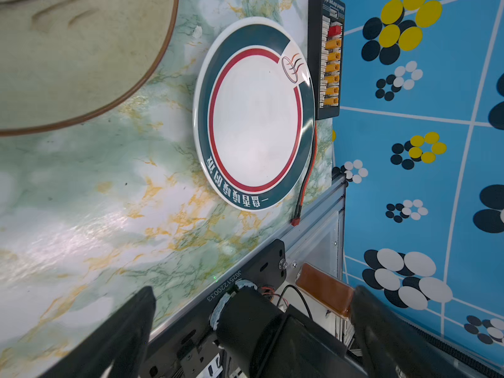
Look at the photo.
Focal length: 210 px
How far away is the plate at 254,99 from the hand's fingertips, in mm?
about 185 mm
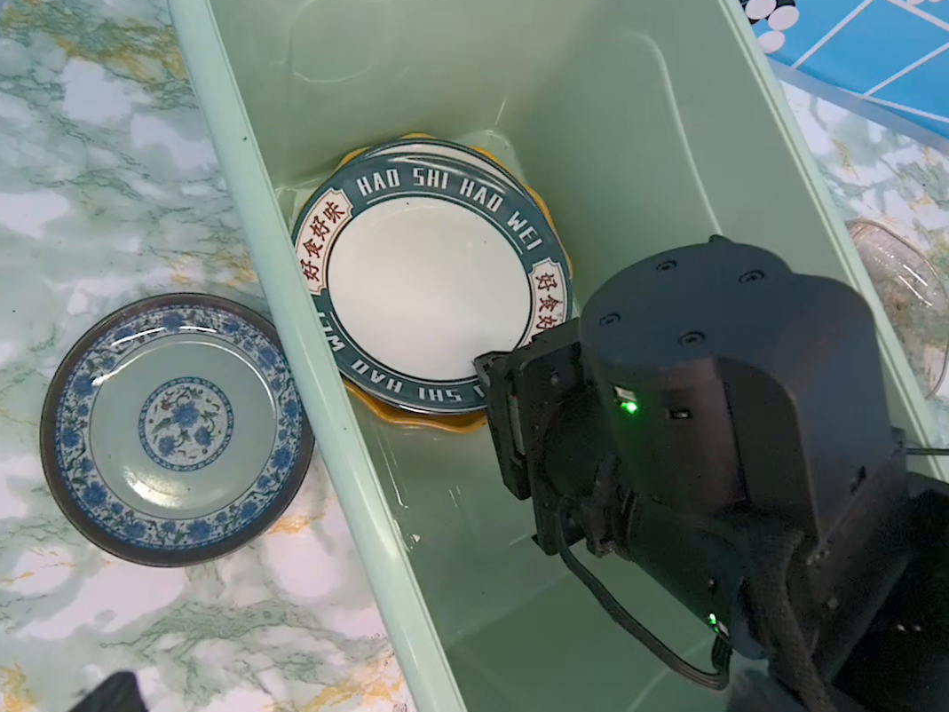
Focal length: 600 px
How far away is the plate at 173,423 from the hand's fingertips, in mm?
about 315 mm
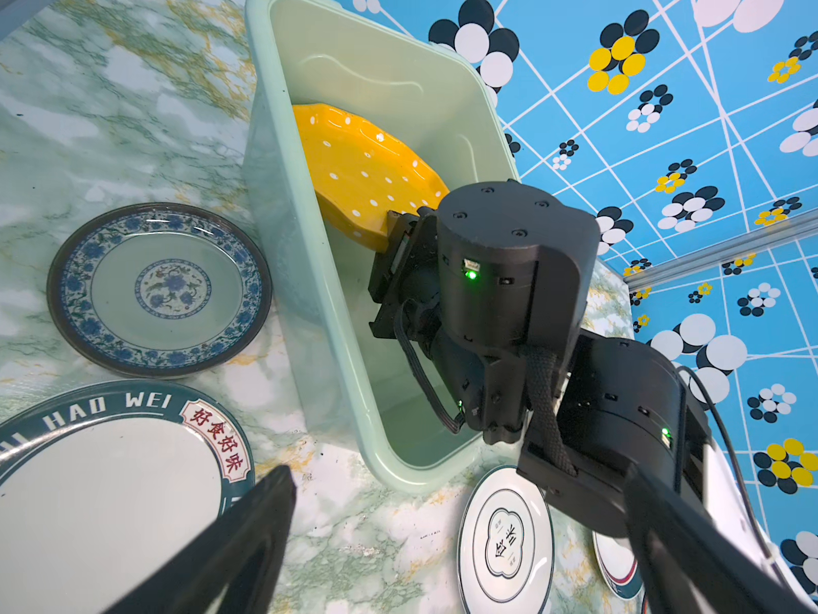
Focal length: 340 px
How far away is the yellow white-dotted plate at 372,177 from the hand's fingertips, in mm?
about 315 mm
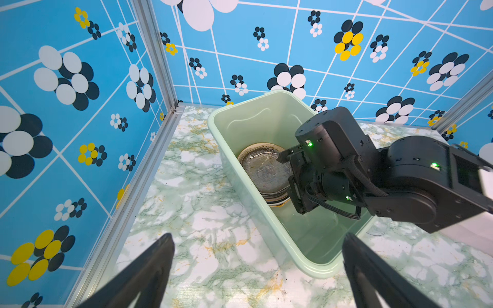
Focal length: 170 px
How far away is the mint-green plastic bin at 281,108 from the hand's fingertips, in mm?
about 443 mm
